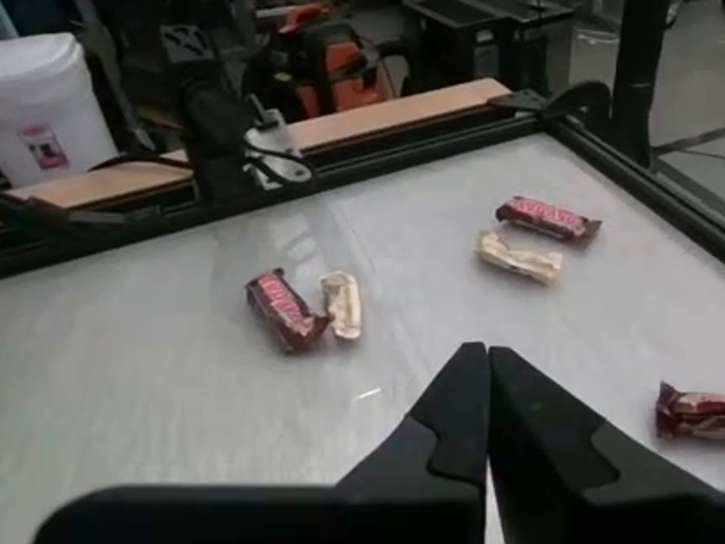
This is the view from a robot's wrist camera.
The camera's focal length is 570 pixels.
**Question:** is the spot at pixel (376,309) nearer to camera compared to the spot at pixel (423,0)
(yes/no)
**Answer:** Yes.

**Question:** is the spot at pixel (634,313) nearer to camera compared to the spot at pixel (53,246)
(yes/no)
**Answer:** Yes.

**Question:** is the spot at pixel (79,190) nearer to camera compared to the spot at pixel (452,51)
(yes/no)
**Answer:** Yes.

